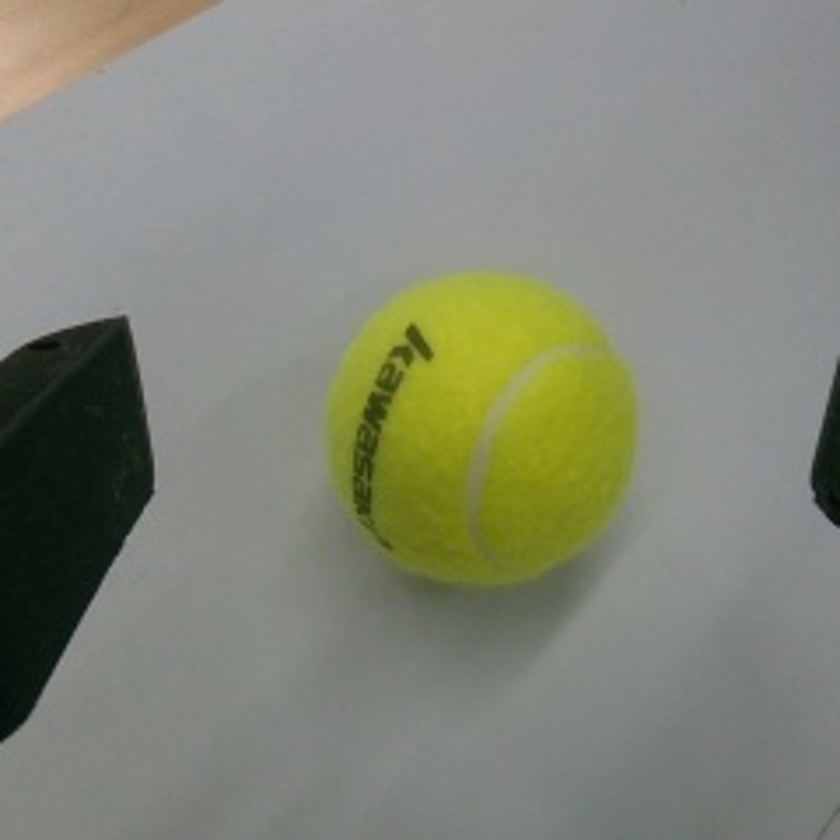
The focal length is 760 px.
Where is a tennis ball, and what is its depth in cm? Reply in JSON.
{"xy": [481, 414], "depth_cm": 13.4}
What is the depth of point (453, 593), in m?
0.179
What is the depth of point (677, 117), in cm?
25.7
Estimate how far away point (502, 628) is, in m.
0.176
